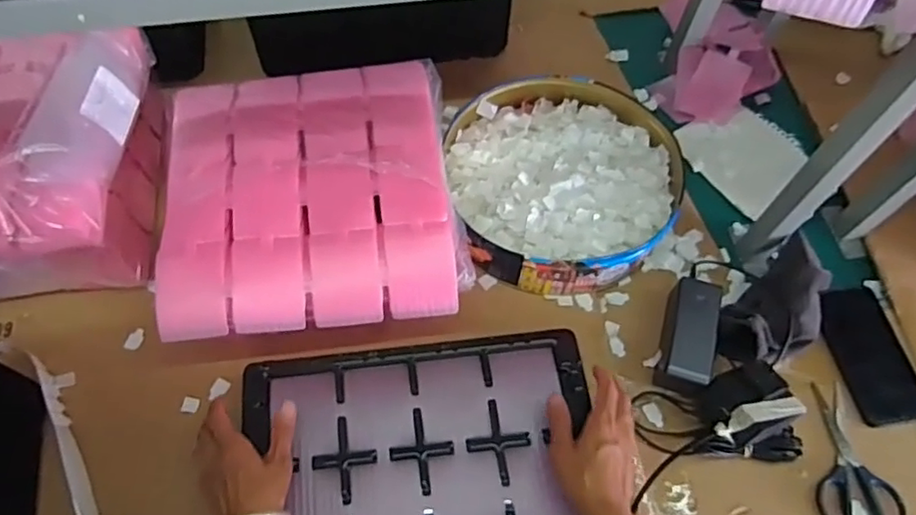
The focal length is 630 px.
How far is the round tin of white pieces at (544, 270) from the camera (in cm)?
82.9
